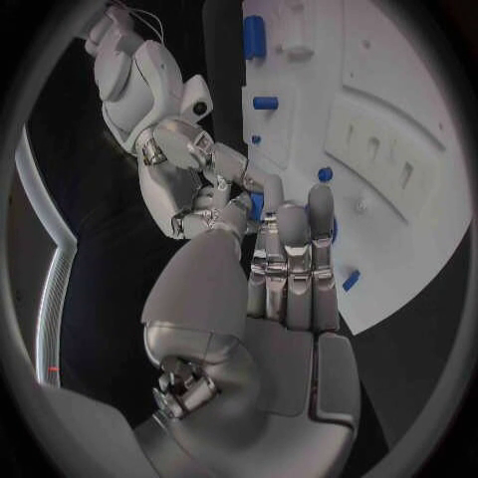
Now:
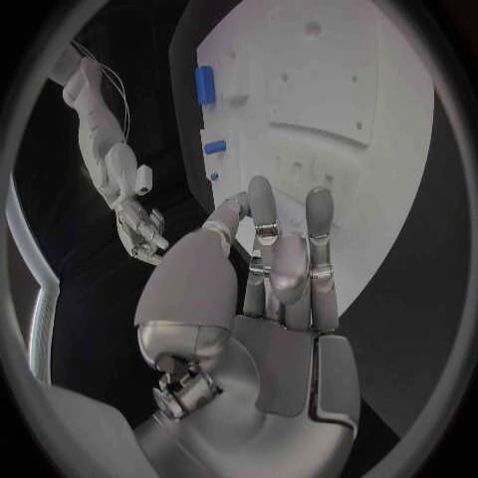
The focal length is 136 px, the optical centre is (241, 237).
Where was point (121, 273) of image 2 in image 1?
[139, 238]
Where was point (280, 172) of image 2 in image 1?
[350, 145]
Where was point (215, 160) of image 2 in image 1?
[260, 120]
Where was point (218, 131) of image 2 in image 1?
[266, 89]
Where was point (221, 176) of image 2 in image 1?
[264, 139]
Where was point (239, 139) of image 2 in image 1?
[297, 99]
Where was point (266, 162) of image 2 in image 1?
[332, 130]
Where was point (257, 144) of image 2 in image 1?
[323, 108]
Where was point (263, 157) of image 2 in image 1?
[329, 124]
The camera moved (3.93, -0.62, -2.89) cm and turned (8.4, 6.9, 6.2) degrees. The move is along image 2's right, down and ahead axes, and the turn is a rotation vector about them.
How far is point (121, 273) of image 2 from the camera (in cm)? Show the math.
In image 1: (139, 238)
Lens distortion: too large to triangulate
Depth by eye ≈ 81.4 cm
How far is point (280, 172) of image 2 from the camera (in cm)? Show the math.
In image 1: (350, 145)
Lens distortion: too large to triangulate
Depth by eye ≈ 14.2 cm
